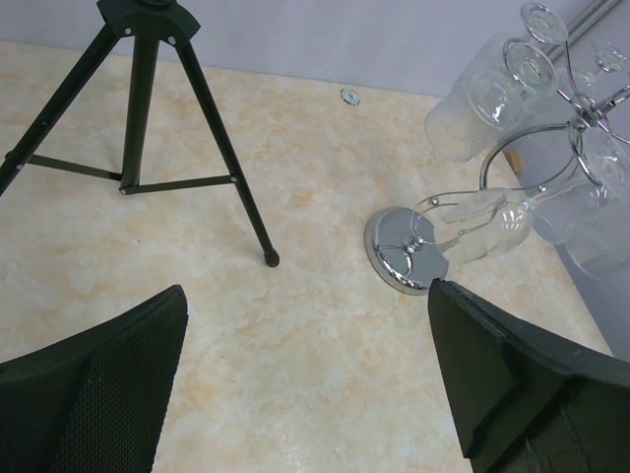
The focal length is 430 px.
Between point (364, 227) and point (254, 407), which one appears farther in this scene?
point (364, 227)

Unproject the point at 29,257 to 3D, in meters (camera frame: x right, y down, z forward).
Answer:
(-0.301, 0.022, 0.442)

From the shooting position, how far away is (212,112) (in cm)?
37.5

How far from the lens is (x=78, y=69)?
31.4 centimetres

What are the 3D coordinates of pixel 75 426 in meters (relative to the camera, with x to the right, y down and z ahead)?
(-0.044, 0.035, 0.077)

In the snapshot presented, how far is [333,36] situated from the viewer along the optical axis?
71.2 centimetres

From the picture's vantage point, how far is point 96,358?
86 mm

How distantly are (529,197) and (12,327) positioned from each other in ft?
1.707

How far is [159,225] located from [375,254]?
303 mm

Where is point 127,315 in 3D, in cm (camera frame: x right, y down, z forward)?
(-5.0, 2.1, 11.2)

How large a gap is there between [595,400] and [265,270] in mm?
502

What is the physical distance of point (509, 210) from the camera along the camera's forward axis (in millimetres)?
417

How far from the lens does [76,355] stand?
0.085m

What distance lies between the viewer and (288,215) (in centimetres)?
61.2

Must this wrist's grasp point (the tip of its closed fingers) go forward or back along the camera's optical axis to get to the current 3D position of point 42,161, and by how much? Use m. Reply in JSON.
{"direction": "forward", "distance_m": 0.236}

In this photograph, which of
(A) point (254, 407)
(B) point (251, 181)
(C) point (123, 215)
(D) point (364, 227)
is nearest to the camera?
(A) point (254, 407)

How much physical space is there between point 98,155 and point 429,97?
0.684 m

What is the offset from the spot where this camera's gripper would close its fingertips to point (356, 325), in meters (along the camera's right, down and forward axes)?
(0.057, 0.100, 0.424)

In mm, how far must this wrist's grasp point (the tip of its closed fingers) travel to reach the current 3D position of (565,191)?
350

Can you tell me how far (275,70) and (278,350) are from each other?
1.581 ft

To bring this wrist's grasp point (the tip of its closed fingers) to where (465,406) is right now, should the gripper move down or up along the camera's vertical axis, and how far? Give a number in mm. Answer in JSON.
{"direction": "down", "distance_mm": 27}

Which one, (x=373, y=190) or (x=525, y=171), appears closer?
(x=373, y=190)

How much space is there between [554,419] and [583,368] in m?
0.010

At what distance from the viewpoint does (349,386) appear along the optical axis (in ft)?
1.733

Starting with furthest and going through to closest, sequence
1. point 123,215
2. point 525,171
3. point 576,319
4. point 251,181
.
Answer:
point 525,171, point 576,319, point 251,181, point 123,215

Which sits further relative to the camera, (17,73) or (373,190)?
(373,190)

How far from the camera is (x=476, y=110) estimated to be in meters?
0.398
